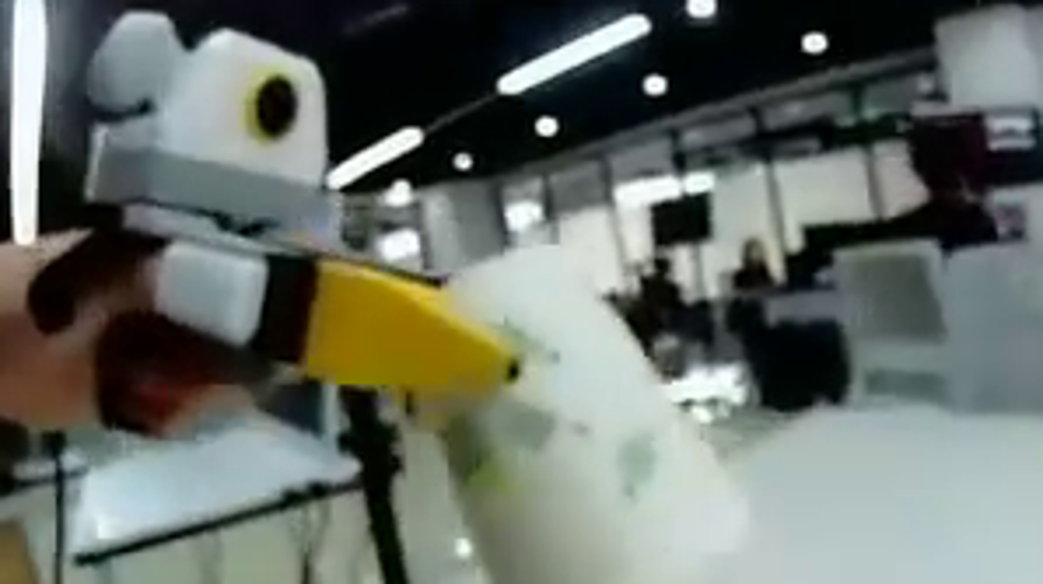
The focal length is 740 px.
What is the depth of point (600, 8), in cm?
397.4
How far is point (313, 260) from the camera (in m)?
0.173
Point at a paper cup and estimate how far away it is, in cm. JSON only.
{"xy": [596, 498], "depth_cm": 15.4}
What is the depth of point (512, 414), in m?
0.163
